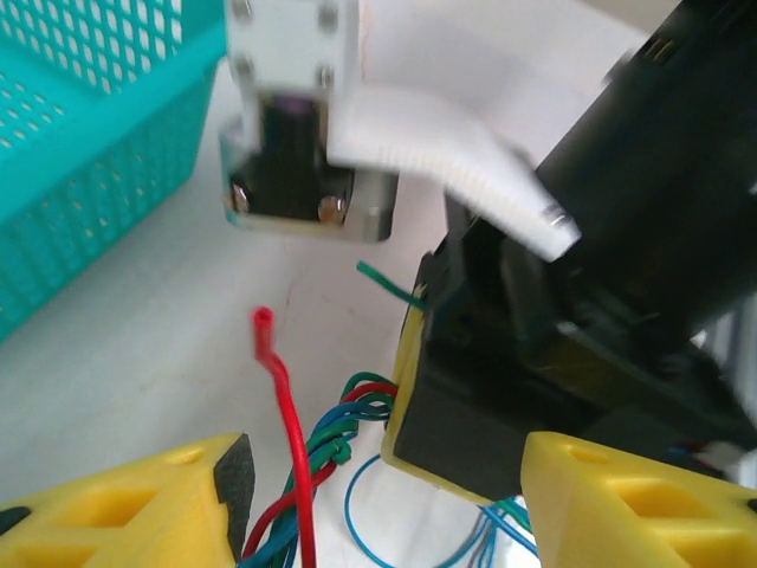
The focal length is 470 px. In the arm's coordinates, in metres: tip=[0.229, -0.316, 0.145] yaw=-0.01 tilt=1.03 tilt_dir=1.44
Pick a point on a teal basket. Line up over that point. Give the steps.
Teal basket: pixel (83, 130)
Going straight down, the gripper lands at: (330, 522)
Gap right in the picture ~ -0.094 m
Gap up in the picture ~ 0.099 m
Picture right, in the arm's axes = (cos(yaw), sin(yaw)) = (cos(-0.01), sin(-0.01)) = (1.000, -0.010)
Picture up, in the arm's axes = (-sin(yaw), cos(yaw)) = (0.010, 1.000)
Move = gap right * picture right + gap up * picture up = -0.094 * (1.000, -0.010) + 0.099 * (0.010, 1.000) = (-0.093, 0.100) m
Target = tip + move = (0.229, -0.316) + (-0.093, 0.100) = (0.136, -0.216) m
Distance to move = sqrt((-0.093)**2 + 0.100**2) = 0.137 m
Lined up already (within 0.02 m)? 0.137 >= 0.02, so no
